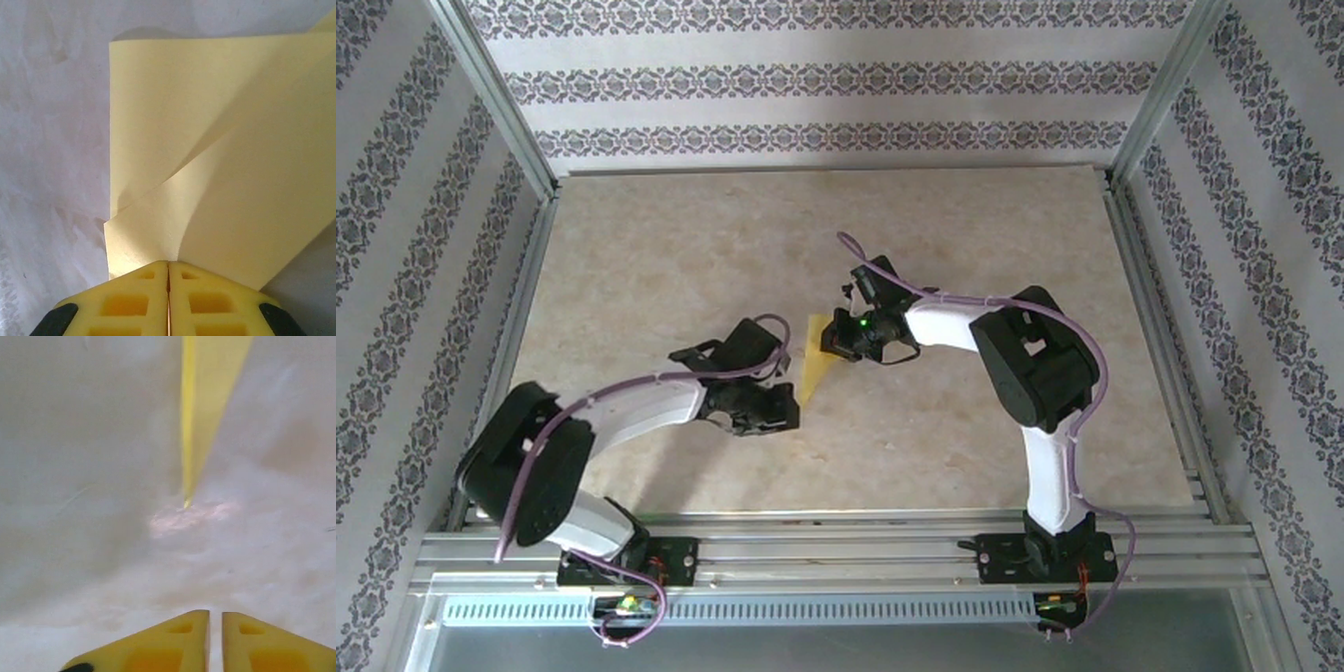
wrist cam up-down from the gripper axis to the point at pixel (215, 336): 2.8 inches up
